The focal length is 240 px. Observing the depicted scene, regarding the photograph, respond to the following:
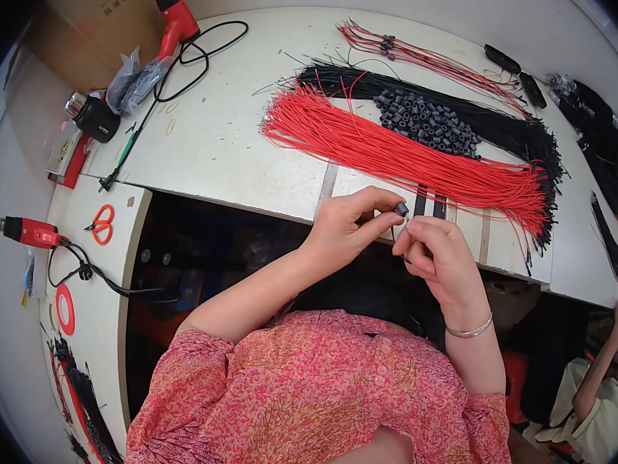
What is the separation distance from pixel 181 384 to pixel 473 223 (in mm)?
414

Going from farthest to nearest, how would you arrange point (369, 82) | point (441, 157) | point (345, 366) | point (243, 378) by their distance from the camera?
point (369, 82) → point (441, 157) → point (345, 366) → point (243, 378)

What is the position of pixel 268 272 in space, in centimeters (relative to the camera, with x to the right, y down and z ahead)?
(-5.1, 5.1, 29.4)

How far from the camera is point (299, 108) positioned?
329 millimetres

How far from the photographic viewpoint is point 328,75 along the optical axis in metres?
0.331

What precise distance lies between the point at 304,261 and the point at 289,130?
0.645ft

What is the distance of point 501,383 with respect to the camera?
20.7cm

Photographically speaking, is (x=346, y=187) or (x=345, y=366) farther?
(x=346, y=187)

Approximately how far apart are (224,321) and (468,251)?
12.04 inches

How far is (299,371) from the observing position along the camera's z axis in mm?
203

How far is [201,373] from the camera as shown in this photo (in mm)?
195

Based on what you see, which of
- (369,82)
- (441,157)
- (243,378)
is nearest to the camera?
(243,378)

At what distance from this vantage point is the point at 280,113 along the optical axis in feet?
1.098

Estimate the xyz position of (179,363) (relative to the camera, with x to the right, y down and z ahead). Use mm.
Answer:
(-150, 146, 208)

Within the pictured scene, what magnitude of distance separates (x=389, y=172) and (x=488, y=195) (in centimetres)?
15.8

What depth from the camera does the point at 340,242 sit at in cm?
24.1

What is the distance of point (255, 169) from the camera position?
1.106 feet

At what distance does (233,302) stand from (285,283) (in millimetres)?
76

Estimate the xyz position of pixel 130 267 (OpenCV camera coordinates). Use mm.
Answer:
(-341, 63, 351)

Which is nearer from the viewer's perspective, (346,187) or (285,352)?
(285,352)

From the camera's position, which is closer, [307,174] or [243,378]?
[243,378]

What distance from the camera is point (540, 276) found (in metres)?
0.251

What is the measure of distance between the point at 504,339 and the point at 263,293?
1.073 meters
